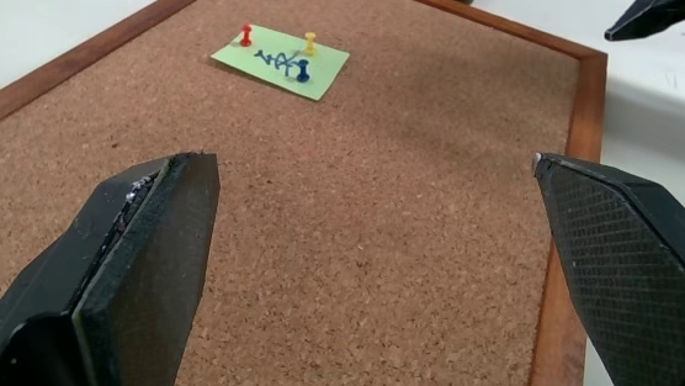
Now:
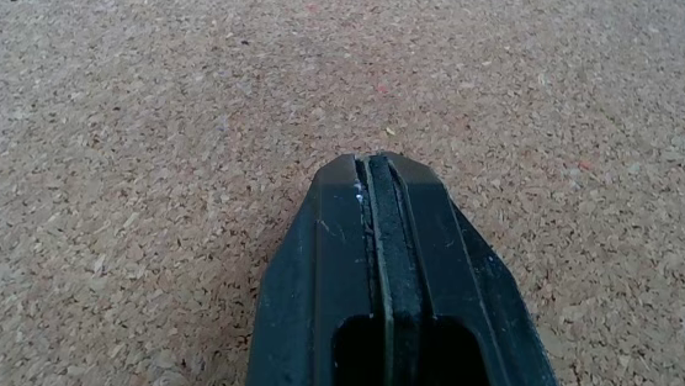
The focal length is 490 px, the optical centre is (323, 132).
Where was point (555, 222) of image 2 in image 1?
[449, 305]
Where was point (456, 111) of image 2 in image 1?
[399, 232]
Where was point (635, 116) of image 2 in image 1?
[504, 234]
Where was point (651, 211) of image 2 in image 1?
[503, 297]
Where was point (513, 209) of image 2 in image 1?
[427, 296]
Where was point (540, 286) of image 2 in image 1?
[438, 342]
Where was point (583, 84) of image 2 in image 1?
[477, 211]
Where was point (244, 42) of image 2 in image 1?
[268, 181]
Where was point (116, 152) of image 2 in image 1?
hidden
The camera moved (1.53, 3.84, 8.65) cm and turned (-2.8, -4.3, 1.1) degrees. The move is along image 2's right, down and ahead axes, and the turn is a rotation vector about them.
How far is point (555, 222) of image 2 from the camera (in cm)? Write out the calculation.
Match in image 1: (449, 305)
Lens distortion: small
Without the rotation = (449, 305) rotated by (2.8, 4.3, -1.1) degrees = (490, 279)
Shift in x = 490 - 555 = -65 px
Pixels from centre = 490 - 323 = 167 px
Depth = (focal length * move right - pixels from centre * move ahead) / shift = (490 * 1.53 - 167 * 8.65) / (-65) = (749.7 - 1444.55) / (-65) = -694.85 / (-65) = 10.7 cm
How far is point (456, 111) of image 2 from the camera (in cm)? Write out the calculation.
Match in image 1: (399, 232)
Lens distortion: small
Without the rotation = (399, 232) rotated by (2.8, 4.3, -1.1) degrees = (438, 207)
Shift in y = 207 - 111 = 96 px
Pixels from centre = 207 - 132 = 75 px
Depth = (focal length * move down - pixels from centre * move ahead) / shift = (490 * 3.84 - 75 * 8.65) / 96 = (1881.6 - 648.75) / 96 = 1232.85 / 96 = 12.8 cm
